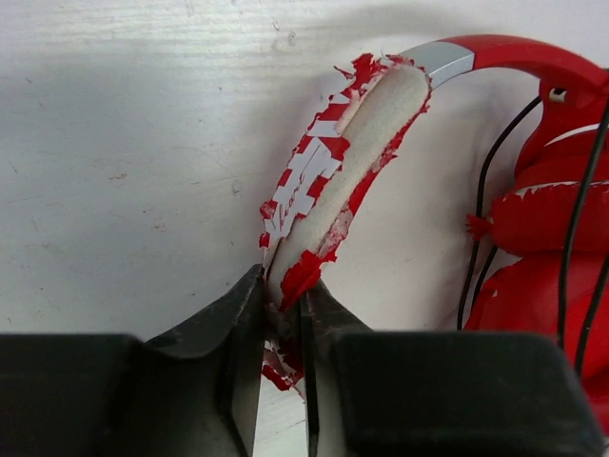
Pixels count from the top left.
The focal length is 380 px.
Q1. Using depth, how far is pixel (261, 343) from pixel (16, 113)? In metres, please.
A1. It comes to 0.099 metres.

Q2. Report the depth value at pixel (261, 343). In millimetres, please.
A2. About 117 millimetres.

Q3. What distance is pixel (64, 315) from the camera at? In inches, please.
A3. Depth: 5.1 inches.

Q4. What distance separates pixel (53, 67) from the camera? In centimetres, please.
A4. 10.6 centimetres, roughly.

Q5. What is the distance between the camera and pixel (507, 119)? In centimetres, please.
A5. 17.7 centimetres.

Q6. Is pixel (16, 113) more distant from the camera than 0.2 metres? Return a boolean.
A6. False

